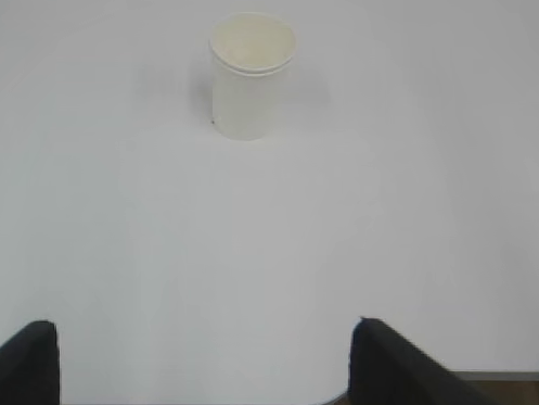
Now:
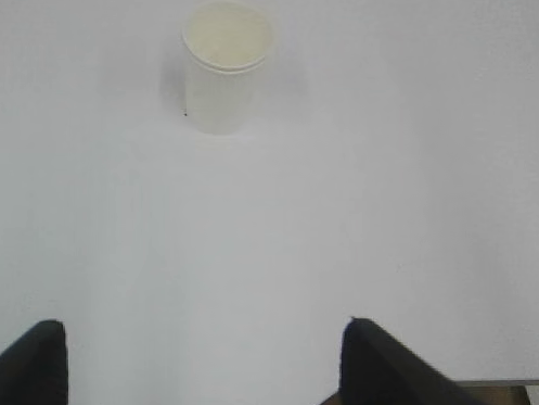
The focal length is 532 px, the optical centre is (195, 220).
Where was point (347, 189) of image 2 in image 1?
[370, 189]
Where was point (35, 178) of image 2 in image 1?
[69, 177]
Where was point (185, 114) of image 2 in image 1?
[212, 121]
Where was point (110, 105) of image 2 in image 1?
[140, 113]
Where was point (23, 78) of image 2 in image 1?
[60, 90]
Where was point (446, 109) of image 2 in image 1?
[467, 117]
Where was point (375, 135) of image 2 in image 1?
[397, 140]
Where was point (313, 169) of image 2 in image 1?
[337, 171]
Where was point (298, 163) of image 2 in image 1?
[322, 165]
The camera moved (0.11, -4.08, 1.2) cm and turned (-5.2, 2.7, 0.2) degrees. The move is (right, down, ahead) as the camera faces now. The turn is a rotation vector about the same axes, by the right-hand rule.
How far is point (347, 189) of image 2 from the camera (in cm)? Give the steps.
Match in image 1: (370, 189)
Lens distortion: small
Corrected for the turn = (370, 189) rotated by (5.2, -2.7, -0.2) degrees = (344, 140)
Parallax in y = 140 - 189 = -49 px
Pixels from centre = 140 - 220 = -80 px
Depth = (focal length * move down - pixels from centre * move ahead) / parallax = (532 * (-4.08) - (-80) * 1.2) / (-49) = (-2170.56 - (-96)) / (-49) = -2074.56 / (-49) = 42.3 cm
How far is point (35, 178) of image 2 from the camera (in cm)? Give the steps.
Match in image 1: (69, 177)
Lens distortion: small
Corrected for the turn = (69, 177) rotated by (5.2, -2.7, -0.2) degrees = (40, 128)
Parallax in y = 128 - 178 = -50 px
Pixels from centre = 128 - 220 = -92 px
Depth = (focal length * move down - pixels from centre * move ahead) / parallax = (532 * (-4.08) - (-92) * 1.2) / (-50) = (-2170.56 - (-110.4)) / (-50) = -2060.16 / (-50) = 41.2 cm
